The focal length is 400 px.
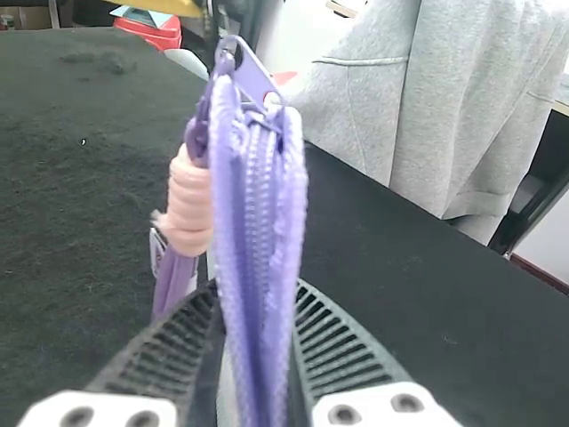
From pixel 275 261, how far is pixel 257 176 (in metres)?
0.023

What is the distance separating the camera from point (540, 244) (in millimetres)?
1404

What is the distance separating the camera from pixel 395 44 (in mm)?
457

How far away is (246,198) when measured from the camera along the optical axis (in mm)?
106

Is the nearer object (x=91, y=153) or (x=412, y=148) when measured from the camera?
(x=91, y=153)

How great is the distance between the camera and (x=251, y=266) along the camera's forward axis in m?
0.105

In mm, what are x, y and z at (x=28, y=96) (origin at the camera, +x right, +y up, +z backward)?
(-291, 131, -468)

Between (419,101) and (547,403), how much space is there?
0.331m

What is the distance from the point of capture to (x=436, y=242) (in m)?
0.444

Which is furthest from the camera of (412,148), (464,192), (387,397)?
(464,192)

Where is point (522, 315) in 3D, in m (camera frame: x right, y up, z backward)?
(0.234, -0.103, -0.389)

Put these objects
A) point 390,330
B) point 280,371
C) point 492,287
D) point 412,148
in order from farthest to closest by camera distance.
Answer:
1. point 412,148
2. point 492,287
3. point 390,330
4. point 280,371

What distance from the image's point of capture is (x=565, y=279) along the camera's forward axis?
4.321 ft

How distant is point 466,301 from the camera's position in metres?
0.385

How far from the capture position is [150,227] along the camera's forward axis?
1.183 feet

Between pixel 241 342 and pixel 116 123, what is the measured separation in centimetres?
43.0

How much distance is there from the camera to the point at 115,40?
0.636 m

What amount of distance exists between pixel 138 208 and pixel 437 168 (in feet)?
1.255

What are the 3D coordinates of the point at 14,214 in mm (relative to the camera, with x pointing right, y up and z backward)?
(-220, -5, -334)

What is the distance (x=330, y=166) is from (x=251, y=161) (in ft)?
1.359

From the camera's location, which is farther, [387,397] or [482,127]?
[482,127]

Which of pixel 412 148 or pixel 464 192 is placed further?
pixel 464 192

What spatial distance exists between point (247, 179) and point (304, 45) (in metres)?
1.873
